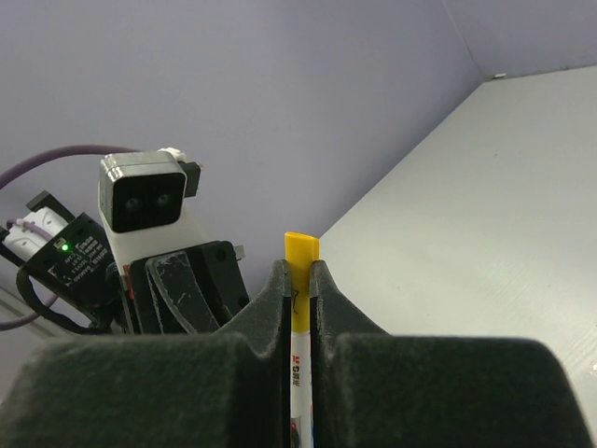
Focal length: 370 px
- Based on this photo, what's the distance between the surface at (x=171, y=91) and the surface at (x=383, y=111)? Roughly is fine.
- Roughly 44 cm.
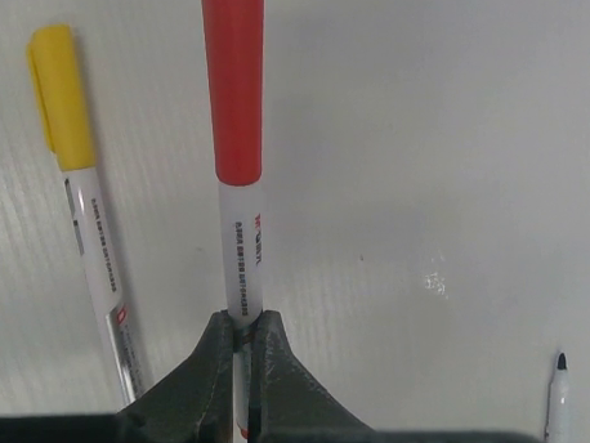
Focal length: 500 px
- Based on this photo, what's the distance between the surface at (x=546, y=339) and the surface at (x=336, y=164)? Roughly is fine.
- Roughly 12 cm.
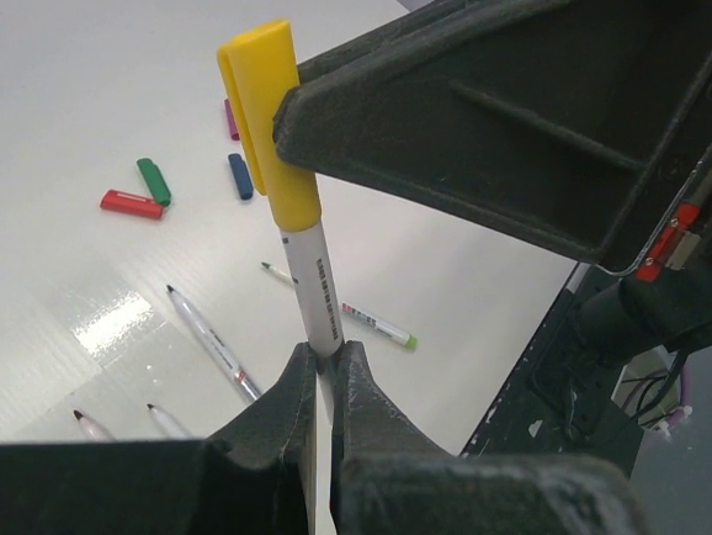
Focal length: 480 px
- Based on this photo, what's the distance between the surface at (x=344, y=136) and the surface at (x=492, y=68)? Roughly is fine.
- Roughly 3 cm.
